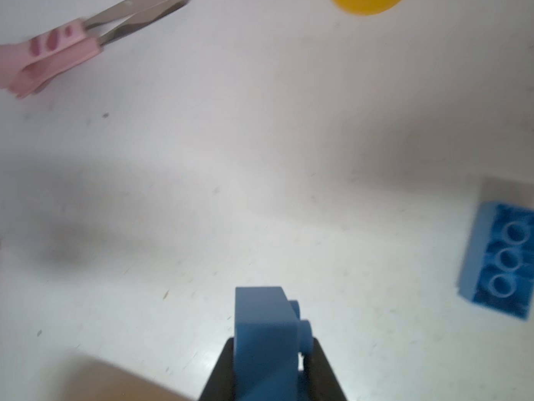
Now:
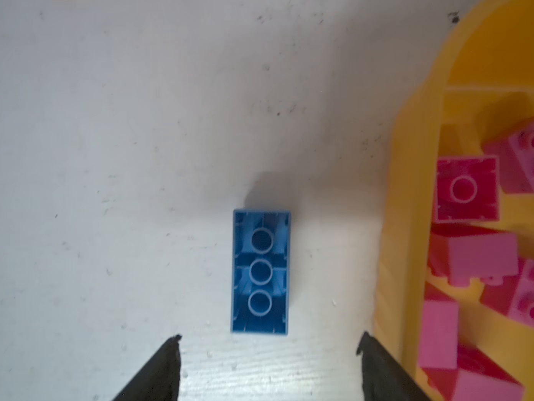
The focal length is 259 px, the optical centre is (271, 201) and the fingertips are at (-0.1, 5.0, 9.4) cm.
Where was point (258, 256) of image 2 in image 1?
[508, 245]
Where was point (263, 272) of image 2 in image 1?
[510, 260]
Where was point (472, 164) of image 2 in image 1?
out of view
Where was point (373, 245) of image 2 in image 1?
out of view
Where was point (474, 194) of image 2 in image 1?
out of view
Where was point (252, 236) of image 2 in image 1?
[506, 228]
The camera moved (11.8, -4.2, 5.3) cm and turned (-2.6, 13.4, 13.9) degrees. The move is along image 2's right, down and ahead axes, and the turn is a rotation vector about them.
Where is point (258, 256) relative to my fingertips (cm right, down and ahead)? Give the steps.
Match in image 1: (508, 245)
Lens distortion: small
Corrected for the turn = (508, 245) rotated by (2.6, -13.4, -13.9) degrees = (417, 185)
Shift in x = 417 - 258 = 159 px
Pixels from centre = 417 - 271 = 146 px
Depth = (focal length * move right - pixels from centre * move ahead) / shift = (259 * 11.8 - 146 * 5.3) / 159 = (3056.2 - 773.8) / 159 = 2282.4 / 159 = 14.4 cm
Right of the camera: about -0.8 cm
Down from the camera: about 2.8 cm
From the fingertips = (right, down, depth) - fingertips = (-0.8, 2.8, 14.4) - (-0.1, 5.0, 9.4) = (-0.7, -2.2, 5.0) cm
If I closed now, would that point be between the fingertips? no
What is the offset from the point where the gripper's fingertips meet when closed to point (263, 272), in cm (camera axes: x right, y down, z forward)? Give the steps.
Match in image 1: (510, 260)
Lens distortion: small
Corrected for the turn = (510, 260) rotated by (2.6, -13.4, -13.9) degrees = (420, 197)
Shift in x = 420 - 263 = 157 px
Pixels from centre = 420 - 271 = 149 px
Depth = (focal length * move right - pixels from centre * move ahead) / shift = (259 * 11.8 - 149 * 5.3) / 157 = (3056.2 - 789.7) / 157 = 2266.5 / 157 = 14.4 cm
Right of the camera: about -0.5 cm
Down from the camera: about 3.7 cm
From the fingertips = (right, down, depth) - fingertips = (-0.5, 3.7, 14.4) - (-0.1, 5.0, 9.4) = (-0.4, -1.3, 5.0) cm
If I closed now, would that point be between the fingertips? no
